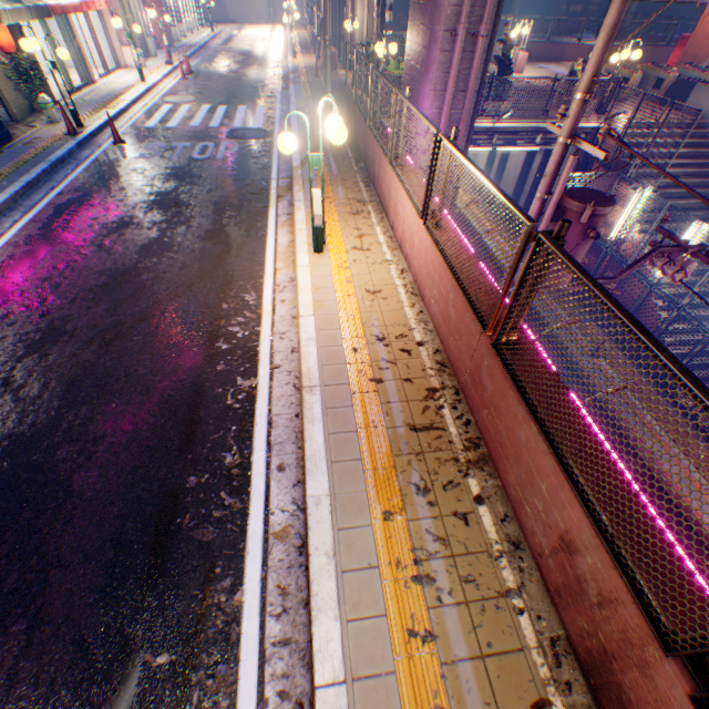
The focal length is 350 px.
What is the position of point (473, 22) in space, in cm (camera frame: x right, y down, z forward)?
(282, -786, 840)

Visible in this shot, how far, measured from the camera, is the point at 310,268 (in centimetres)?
628

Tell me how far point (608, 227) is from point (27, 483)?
18609 millimetres

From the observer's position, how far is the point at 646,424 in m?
11.5

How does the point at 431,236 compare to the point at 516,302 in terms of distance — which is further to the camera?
the point at 431,236

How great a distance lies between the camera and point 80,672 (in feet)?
8.91

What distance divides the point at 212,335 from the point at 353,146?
8.59m

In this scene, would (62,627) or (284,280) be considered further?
(284,280)

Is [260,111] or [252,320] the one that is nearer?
[252,320]

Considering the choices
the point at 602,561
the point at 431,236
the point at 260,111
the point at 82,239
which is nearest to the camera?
the point at 602,561

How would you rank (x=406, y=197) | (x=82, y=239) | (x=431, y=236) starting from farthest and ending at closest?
1. (x=82, y=239)
2. (x=406, y=197)
3. (x=431, y=236)

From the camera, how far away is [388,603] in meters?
2.90

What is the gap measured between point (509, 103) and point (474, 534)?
1569 cm

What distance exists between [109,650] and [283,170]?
412 inches

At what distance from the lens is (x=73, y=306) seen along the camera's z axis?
568 centimetres

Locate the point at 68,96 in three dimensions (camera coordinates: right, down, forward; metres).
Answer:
(-8.72, -7.84, 10.79)

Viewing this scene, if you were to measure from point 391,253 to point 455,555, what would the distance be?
5.14m

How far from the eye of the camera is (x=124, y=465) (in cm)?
387

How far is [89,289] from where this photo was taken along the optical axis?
599cm

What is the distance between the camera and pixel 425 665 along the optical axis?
2.65 metres

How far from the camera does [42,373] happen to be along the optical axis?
15.5ft

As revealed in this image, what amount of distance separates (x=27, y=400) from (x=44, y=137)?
425 inches

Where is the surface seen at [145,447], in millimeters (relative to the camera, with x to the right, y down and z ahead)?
(-2375, 1052, 4031)
